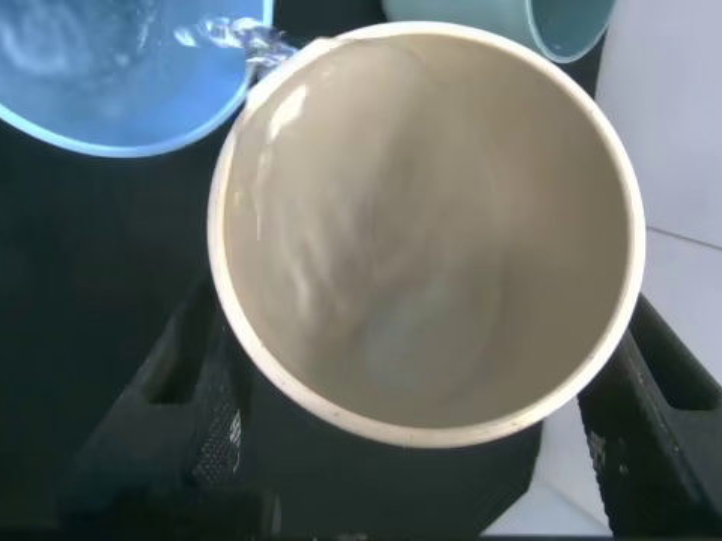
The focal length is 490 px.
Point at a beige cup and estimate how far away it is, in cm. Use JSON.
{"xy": [426, 223], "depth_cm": 12.1}
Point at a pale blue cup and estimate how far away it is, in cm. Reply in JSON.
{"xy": [122, 95], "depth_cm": 17.3}
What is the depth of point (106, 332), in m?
0.23
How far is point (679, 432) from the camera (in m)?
0.07
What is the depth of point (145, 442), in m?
0.07
